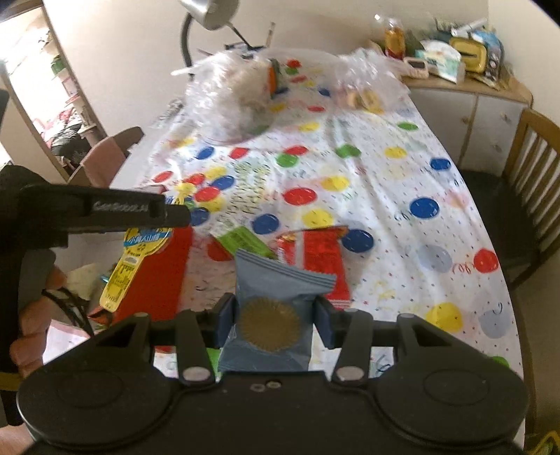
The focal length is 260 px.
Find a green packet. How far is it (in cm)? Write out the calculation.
Position in the image: (232, 236)
Opposite edges: (231, 255), (252, 232)
Span in pixels = sqrt((252 - 231)^2 + (255 - 232)^2) = 31 px
Physical span ≈ 4.4 cm
Distance = focal length * physical span / span in pixels = 260 * 4.4 / 31 = 36.9 cm
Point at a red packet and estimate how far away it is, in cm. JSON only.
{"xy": [314, 250], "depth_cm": 31.4}
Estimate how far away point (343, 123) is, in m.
0.53
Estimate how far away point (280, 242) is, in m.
0.33
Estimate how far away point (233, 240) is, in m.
0.37
